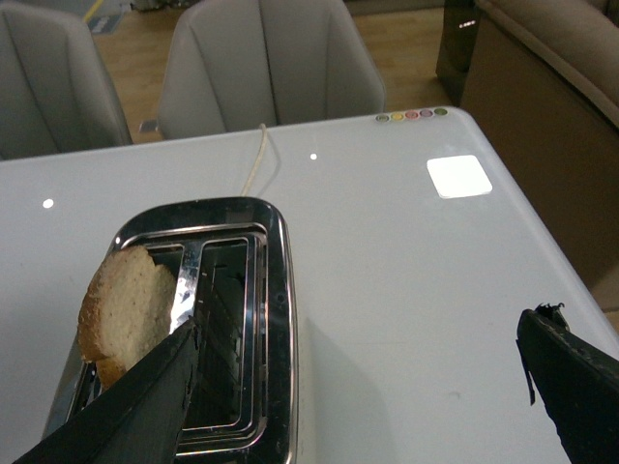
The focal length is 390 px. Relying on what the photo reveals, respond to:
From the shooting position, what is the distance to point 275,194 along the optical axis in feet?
2.013

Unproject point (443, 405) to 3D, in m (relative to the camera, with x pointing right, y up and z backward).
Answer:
(0.138, -0.176, -0.398)

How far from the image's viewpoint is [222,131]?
896mm

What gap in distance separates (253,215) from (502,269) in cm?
34.6

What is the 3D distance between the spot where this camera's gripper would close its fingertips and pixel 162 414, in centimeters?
4.6

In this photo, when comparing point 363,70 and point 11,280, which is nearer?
point 11,280

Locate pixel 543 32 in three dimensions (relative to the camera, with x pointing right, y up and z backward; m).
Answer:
(0.664, 0.584, -1.089)

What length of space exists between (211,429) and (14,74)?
0.955 metres

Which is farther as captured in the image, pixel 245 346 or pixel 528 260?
pixel 528 260

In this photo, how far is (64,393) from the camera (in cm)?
23.9

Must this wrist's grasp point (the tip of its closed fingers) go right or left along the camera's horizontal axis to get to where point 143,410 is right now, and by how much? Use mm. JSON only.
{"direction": "left", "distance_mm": 40}

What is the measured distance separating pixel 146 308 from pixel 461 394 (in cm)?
32.6

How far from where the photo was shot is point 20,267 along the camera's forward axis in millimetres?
553

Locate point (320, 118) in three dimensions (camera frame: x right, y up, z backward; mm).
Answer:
(23, 277, -901)

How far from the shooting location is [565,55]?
1.015 meters

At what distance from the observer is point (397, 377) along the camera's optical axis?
42.0cm

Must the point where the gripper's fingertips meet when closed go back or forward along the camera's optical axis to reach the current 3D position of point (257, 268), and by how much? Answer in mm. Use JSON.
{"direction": "forward", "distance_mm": 194}

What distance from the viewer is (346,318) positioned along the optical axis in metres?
0.468

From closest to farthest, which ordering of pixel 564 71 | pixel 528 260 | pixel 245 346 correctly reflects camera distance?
pixel 245 346, pixel 528 260, pixel 564 71

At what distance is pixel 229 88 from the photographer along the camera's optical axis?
84.5 cm

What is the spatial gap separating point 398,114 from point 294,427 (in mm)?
626

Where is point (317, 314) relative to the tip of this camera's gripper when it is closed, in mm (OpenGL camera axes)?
(1, -74, -374)

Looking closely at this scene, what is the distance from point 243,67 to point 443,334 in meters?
0.681

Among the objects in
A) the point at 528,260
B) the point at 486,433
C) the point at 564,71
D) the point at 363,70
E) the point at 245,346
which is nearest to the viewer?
the point at 245,346

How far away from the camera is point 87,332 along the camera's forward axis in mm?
228

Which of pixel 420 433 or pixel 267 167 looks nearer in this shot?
pixel 420 433

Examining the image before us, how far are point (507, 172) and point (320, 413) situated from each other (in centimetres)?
46.2
